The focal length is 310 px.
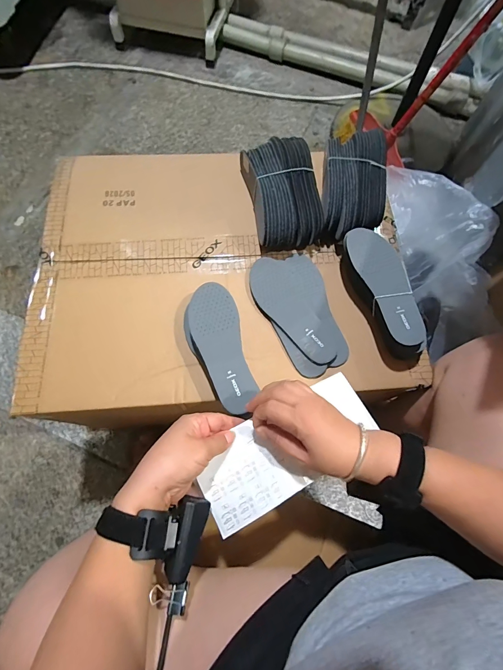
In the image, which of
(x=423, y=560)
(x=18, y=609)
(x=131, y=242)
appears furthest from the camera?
(x=131, y=242)

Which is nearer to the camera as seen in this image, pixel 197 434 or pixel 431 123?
pixel 197 434

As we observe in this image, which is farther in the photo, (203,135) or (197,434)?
(203,135)

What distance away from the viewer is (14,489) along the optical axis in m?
0.692

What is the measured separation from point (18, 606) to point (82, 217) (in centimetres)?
52.2

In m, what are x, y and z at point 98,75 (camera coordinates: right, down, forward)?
(-0.595, -1.008, 1.222)

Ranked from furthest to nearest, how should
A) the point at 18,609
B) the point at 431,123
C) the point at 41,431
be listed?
the point at 431,123, the point at 41,431, the point at 18,609

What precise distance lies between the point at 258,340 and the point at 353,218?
24.8 centimetres

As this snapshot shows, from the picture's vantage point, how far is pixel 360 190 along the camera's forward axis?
507mm

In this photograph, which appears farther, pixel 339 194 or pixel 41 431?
pixel 41 431

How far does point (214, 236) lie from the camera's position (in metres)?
0.540

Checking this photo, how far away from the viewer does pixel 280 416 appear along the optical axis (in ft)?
1.033

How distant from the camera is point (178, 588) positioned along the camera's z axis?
11.46 inches

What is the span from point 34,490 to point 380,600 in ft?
2.387

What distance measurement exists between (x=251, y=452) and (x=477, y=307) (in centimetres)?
53.7

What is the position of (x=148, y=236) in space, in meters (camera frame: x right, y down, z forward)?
(-0.174, -0.167, 0.533)

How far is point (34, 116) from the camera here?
44.14 inches

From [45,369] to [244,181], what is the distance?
18.01 inches

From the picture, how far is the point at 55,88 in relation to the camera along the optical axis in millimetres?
1179

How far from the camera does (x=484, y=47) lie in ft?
3.630

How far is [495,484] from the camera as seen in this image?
0.912 feet

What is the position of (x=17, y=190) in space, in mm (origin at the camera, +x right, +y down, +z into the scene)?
(-740, -457, 994)

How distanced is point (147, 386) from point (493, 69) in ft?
5.355
